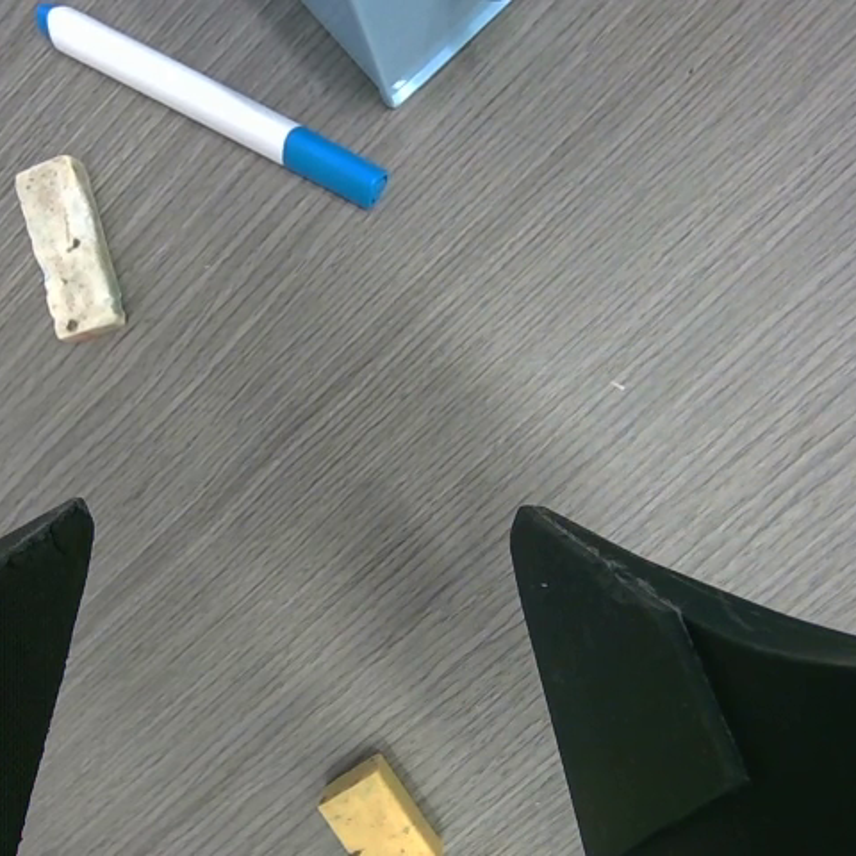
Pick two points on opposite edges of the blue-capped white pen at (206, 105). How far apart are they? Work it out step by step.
Physical size ≈ 1.3 cm
Edge pixels: (198, 122), (219, 82)
Apparent size = √((219 − 198)² + (122 − 82)²) = 45 px
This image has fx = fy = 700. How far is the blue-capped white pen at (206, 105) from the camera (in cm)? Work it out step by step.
Depth = focal length × physical size ÷ apparent size = 700 × 1.3 ÷ 45 = 20.2 cm
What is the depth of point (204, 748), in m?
0.219
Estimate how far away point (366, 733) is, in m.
0.210
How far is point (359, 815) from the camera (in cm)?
19.8
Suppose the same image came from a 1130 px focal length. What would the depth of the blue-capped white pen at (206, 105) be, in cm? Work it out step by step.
Depth = focal length × physical size ÷ apparent size = 1130 × 1.3 ÷ 45 = 32.6 cm
